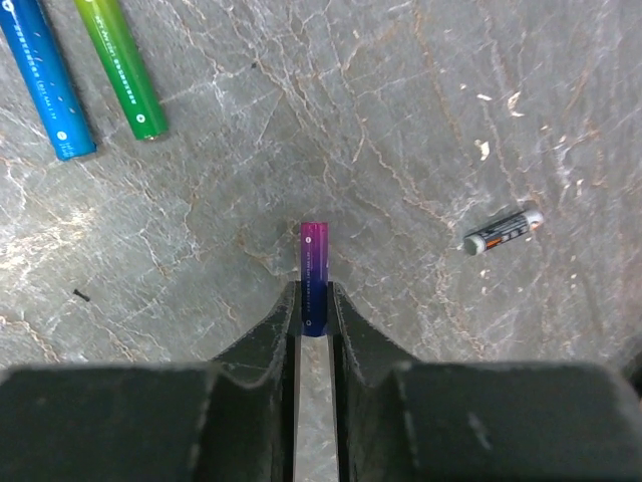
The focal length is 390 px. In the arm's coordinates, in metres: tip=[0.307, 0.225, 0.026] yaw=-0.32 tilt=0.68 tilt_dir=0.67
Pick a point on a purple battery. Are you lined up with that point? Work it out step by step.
Purple battery: pixel (313, 231)
Spot straight below the gripper: (313, 289)
Error right in the image ~ 0.000 m
Error up in the image ~ 0.023 m
Image right, in the arm's axes = (cos(yaw), sin(yaw)) = (cos(-0.32), sin(-0.32)) = (0.949, -0.315)
Image up, in the arm's axes = (-sin(yaw), cos(yaw)) = (0.315, 0.949)
Move = error right * image right + error up * image up = 0.000 * (0.949, -0.315) + 0.023 * (0.315, 0.949) = (0.007, 0.022) m
New position = tip + move = (0.307, 0.225) + (0.007, 0.022) = (0.314, 0.247) m
Length of the move = sqrt(0.007**2 + 0.022**2) = 0.023 m
Lined up (within 0.02 m)? 0.023 >= 0.02, so no
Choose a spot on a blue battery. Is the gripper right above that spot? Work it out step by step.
Blue battery: pixel (23, 22)
Spot straight below the gripper: (313, 289)
Error right in the image ~ -0.075 m
Error up in the image ~ 0.086 m
Image right, in the arm's axes = (cos(yaw), sin(yaw)) = (cos(-0.32), sin(-0.32)) = (0.949, -0.315)
Image up, in the arm's axes = (-sin(yaw), cos(yaw)) = (0.315, 0.949)
Move = error right * image right + error up * image up = -0.075 * (0.949, -0.315) + 0.086 * (0.315, 0.949) = (-0.044, 0.105) m
New position = tip + move = (0.307, 0.225) + (-0.044, 0.105) = (0.263, 0.330) m
Length of the move = sqrt((-0.044)**2 + 0.105**2) = 0.114 m
Lined up (within 0.02 m)? 0.114 >= 0.02, so no
